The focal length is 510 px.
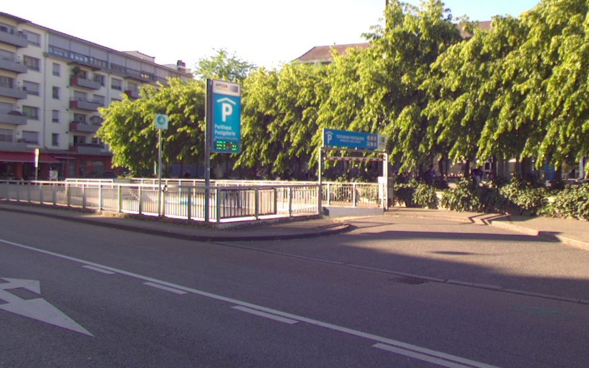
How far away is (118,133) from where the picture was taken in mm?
36312

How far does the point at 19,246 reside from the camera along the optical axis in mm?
11429

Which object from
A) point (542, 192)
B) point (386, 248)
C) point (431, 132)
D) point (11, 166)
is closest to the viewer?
point (386, 248)

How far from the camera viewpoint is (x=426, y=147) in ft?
60.5

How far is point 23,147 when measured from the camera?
59048 millimetres

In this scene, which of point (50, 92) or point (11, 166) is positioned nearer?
point (11, 166)

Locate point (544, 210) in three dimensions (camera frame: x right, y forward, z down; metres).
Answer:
(7.62, 14.95, 0.79)

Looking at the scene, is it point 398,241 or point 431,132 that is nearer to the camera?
point 398,241

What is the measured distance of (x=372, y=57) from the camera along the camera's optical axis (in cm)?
2236

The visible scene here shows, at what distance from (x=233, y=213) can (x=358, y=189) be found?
7516 mm

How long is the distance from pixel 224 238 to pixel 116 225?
499 centimetres

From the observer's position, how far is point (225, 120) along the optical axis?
1468 centimetres

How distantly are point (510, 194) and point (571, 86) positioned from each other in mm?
4341

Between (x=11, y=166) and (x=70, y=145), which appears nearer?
(x=11, y=166)

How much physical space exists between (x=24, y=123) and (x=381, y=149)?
52.2m

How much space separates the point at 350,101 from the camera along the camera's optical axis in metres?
21.9

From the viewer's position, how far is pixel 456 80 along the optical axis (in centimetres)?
1669

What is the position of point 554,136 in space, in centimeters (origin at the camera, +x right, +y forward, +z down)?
(737, 1385, -132)

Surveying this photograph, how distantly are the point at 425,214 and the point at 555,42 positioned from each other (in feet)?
23.5

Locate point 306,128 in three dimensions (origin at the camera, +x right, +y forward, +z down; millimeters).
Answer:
(661, 26216, -2805)

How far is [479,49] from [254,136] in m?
15.3

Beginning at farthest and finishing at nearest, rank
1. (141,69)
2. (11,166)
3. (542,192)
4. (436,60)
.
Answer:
(141,69) > (11,166) > (436,60) > (542,192)

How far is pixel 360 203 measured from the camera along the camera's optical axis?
78.1 feet
